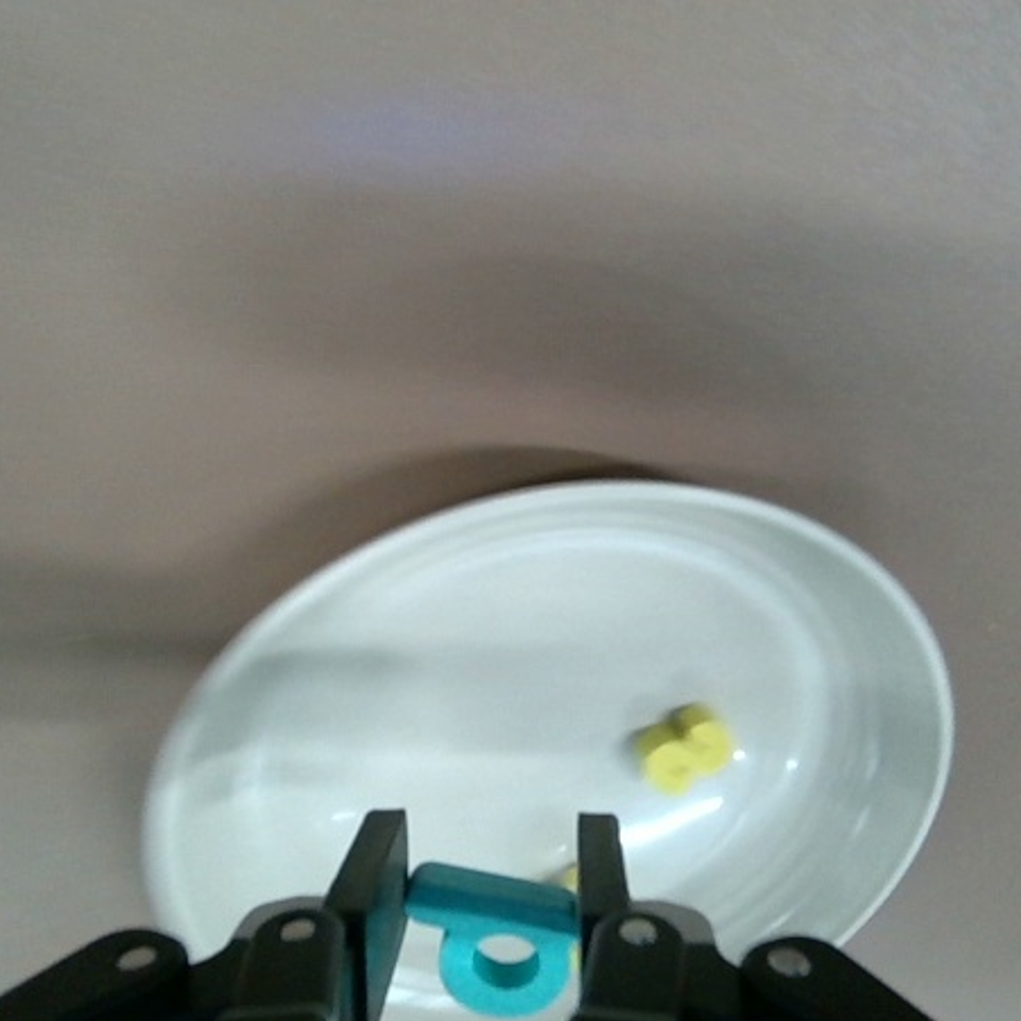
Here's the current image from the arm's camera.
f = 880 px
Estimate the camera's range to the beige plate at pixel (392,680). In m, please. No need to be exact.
0.21m

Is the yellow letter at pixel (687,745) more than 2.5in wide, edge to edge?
No

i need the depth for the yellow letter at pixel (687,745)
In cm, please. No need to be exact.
23cm

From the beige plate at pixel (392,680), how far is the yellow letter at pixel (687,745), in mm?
79mm

